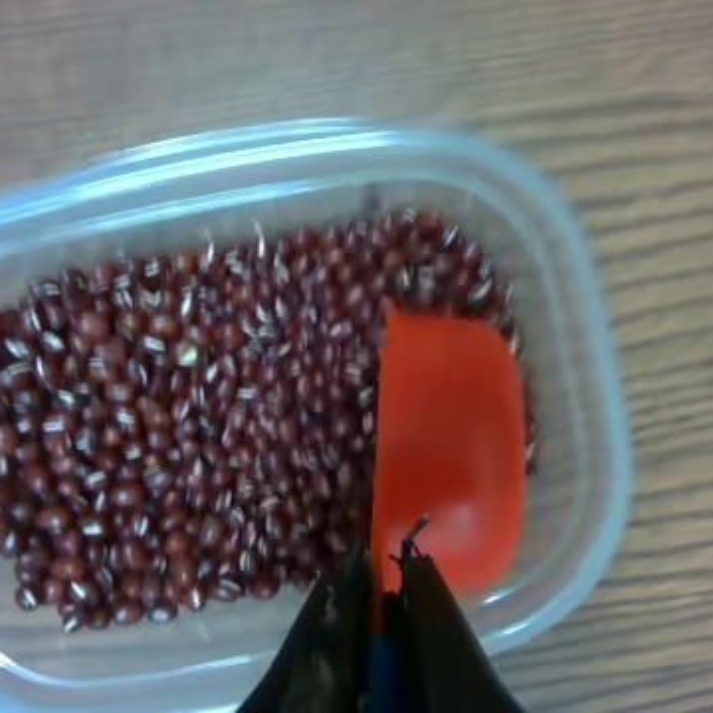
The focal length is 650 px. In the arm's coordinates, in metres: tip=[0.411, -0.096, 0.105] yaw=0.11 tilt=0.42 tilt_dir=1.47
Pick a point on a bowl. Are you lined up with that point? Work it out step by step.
Bowl: pixel (292, 175)
Where the gripper would land: (372, 477)
Error right in the image ≈ -0.025 m
Error up in the image ≈ 0.089 m
Image right, in the arm's axes = (cos(yaw), sin(yaw)) = (cos(0.11), sin(0.11)) = (0.994, 0.110)
Image up, in the arm's axes = (-sin(yaw), cos(yaw)) = (-0.110, 0.994)
Move = error right × image right + error up × image up = -0.025 × (0.994, 0.110) + 0.089 × (-0.110, 0.994) = (-0.035, 0.086) m
New position = tip + move = (0.411, -0.096) + (-0.035, 0.086) = (0.376, -0.010) m
Distance to move = √((-0.035)² + 0.086²) = 0.093 m
Lined up (within 0.02 m)? 0.093 ≥ 0.02, so no
